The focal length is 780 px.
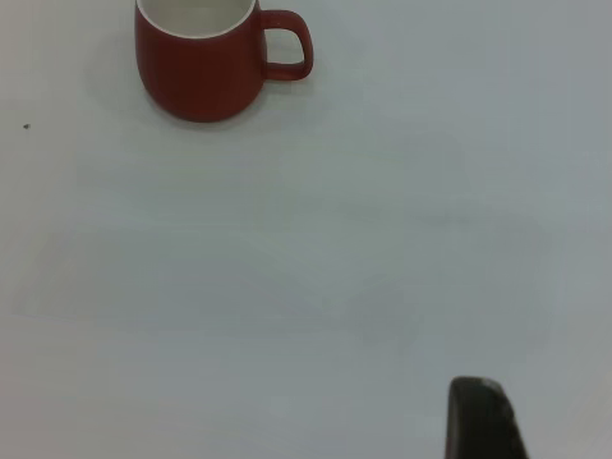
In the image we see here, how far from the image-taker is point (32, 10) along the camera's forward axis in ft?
1.868

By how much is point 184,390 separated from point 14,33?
29.5cm

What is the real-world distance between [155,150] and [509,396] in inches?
10.65

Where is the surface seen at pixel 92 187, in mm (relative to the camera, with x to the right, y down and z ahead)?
(-136, -27, 499)

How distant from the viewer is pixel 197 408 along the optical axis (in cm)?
43.2

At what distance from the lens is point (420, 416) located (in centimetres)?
43.6

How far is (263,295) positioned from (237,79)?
0.465 ft

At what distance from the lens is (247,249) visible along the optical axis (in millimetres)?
482

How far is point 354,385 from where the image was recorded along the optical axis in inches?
17.45

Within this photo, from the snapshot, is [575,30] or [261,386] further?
[575,30]

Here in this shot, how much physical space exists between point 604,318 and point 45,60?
16.09 inches

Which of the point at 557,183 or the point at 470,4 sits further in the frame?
the point at 470,4

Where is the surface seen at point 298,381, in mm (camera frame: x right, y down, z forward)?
(-4, 86, 443)

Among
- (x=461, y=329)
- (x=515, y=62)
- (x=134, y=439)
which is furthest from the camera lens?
(x=515, y=62)

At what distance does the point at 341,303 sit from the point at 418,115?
0.508ft

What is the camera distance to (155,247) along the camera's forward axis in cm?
48.0

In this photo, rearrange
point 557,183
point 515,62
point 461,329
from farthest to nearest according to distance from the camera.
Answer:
point 515,62 > point 557,183 > point 461,329

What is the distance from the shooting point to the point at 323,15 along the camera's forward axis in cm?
58.2

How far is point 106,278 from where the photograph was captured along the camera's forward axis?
46.8 cm

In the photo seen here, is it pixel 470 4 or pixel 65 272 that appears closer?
pixel 65 272

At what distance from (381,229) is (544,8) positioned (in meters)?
0.241

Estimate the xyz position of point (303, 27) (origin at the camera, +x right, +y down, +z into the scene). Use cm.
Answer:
(-0.2, -13.7, 52.5)

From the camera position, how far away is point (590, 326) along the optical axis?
469mm
